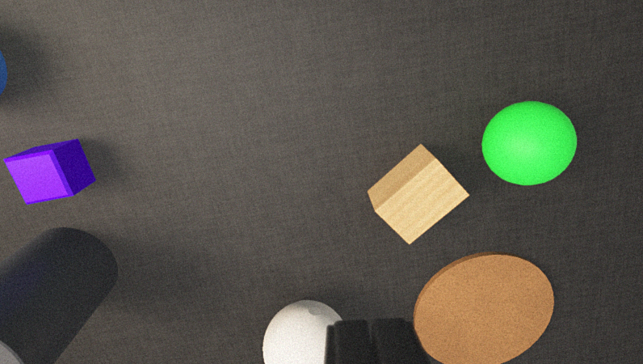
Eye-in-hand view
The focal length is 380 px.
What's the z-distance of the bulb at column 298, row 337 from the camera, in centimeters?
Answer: 20.7 cm from the camera.
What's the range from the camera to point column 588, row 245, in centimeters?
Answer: 24.1 cm.
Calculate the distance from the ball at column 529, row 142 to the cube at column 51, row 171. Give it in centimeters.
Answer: roughly 22.9 cm
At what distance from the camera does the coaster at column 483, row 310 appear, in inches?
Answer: The depth is 9.9 in.
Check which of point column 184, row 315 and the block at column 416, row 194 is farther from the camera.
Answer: That would be point column 184, row 315.
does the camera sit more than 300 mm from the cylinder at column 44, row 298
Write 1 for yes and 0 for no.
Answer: 0
